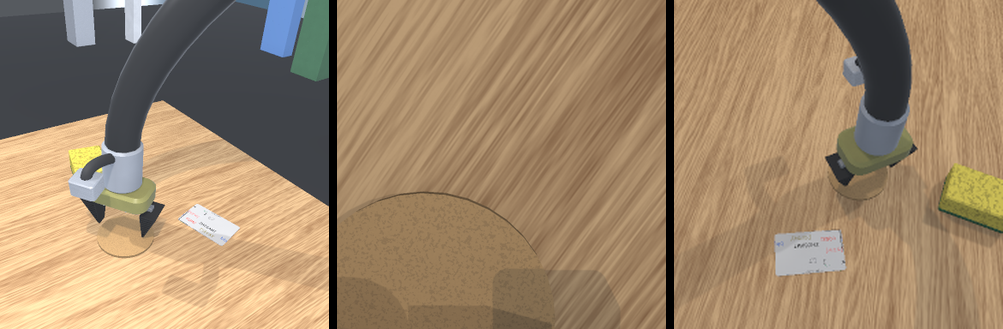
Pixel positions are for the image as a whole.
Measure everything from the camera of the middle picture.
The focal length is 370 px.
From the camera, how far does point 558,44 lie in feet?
0.402

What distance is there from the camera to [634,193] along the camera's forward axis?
0.421ft

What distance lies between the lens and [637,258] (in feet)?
0.427

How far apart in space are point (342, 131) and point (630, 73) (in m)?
0.096

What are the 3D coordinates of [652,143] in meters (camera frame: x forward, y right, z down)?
(0.127, 0.050, -0.007)

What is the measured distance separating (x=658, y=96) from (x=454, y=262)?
8.6cm

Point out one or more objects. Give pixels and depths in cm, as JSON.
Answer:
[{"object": "coaster", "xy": [424, 270], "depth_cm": 12.2}]

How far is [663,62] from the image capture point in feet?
0.411

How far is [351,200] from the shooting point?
12.2cm

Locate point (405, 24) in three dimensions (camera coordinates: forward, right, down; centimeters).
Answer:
(11.9, -3.1, -4.5)

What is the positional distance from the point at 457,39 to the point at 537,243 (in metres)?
0.072

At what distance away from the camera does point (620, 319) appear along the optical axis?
0.431 ft

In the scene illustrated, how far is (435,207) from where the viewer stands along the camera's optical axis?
12.0cm

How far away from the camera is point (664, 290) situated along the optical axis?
0.132 meters

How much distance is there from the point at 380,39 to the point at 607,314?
120 mm
